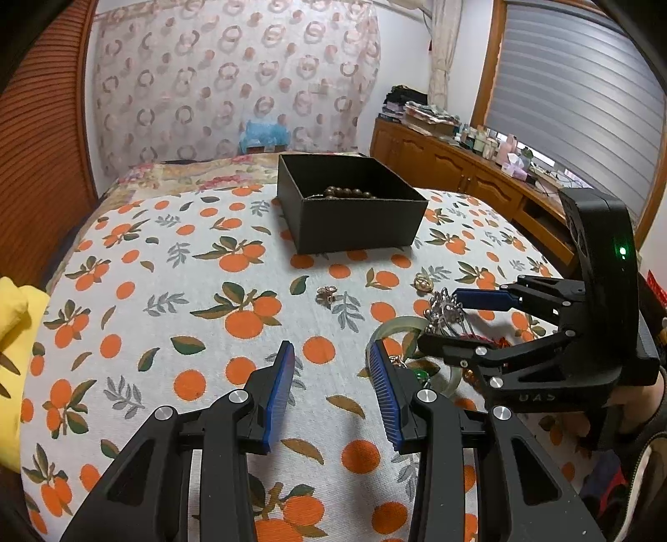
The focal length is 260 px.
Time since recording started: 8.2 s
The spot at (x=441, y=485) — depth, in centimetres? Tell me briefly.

I'd estimate 4.2 cm.

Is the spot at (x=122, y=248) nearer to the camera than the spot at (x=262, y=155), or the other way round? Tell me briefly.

The spot at (x=122, y=248) is in front.

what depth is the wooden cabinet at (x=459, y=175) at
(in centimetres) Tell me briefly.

Depth: 136.1 cm.

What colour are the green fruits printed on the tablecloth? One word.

Orange

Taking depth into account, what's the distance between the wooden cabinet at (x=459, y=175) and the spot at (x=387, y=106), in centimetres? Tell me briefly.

About 106.7 cm apart.

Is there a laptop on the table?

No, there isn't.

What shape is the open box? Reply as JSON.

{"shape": "rectangular"}

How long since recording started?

8.2 seconds

